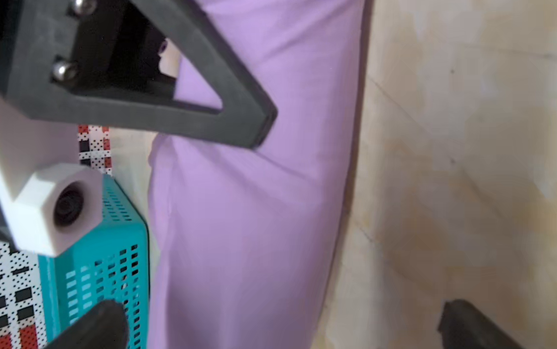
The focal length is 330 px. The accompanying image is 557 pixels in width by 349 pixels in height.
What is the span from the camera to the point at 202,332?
122mm

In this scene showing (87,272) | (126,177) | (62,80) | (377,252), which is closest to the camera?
(62,80)

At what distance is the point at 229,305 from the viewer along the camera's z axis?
11.8 cm

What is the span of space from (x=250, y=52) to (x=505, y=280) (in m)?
0.106

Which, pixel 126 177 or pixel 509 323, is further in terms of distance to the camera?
pixel 126 177

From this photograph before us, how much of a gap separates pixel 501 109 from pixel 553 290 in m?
0.051

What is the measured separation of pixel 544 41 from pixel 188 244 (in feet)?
0.401

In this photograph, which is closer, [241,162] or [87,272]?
[241,162]

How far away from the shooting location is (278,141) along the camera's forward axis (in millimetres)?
106

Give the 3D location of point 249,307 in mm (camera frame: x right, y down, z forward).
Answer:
(-10, 41, 119)

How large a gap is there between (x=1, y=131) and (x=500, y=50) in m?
0.176

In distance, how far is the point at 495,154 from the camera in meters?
0.107

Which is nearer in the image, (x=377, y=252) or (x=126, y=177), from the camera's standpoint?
(x=377, y=252)

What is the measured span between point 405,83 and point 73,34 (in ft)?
0.373

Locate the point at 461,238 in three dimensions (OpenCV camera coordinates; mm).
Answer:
(64, 20, 120)

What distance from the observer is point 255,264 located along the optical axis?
0.115 m

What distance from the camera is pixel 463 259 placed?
122 mm

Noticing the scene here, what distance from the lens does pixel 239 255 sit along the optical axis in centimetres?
11.4

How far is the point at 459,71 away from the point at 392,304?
0.092 meters

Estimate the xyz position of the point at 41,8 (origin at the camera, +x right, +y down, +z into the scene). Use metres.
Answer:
(-0.069, -0.045, 0.092)

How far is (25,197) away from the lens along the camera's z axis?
13.6 centimetres

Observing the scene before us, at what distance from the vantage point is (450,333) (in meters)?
0.097

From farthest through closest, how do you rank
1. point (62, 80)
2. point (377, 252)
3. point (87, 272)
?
point (87, 272) > point (377, 252) > point (62, 80)
